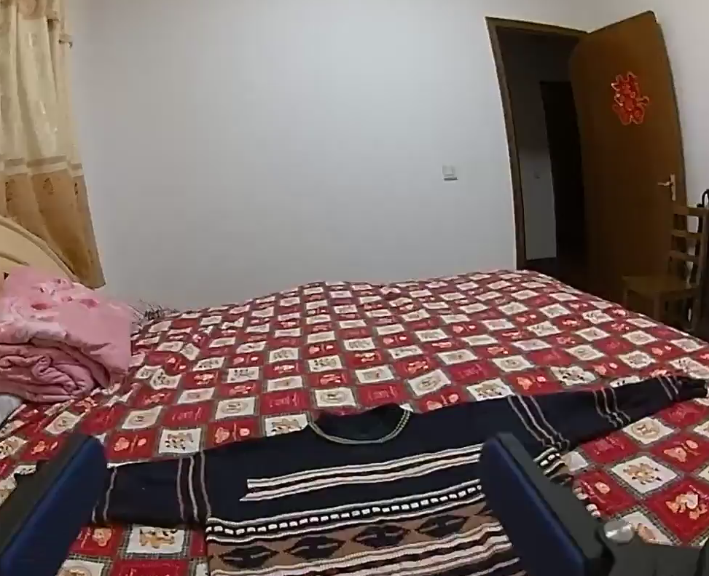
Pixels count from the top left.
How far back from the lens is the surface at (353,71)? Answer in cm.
239.8 centimeters

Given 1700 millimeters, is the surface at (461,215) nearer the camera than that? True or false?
false

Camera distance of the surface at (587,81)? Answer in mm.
2675 millimeters

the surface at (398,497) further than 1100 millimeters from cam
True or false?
false

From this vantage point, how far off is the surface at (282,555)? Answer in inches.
16.7 inches

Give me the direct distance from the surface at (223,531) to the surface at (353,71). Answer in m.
2.492 meters

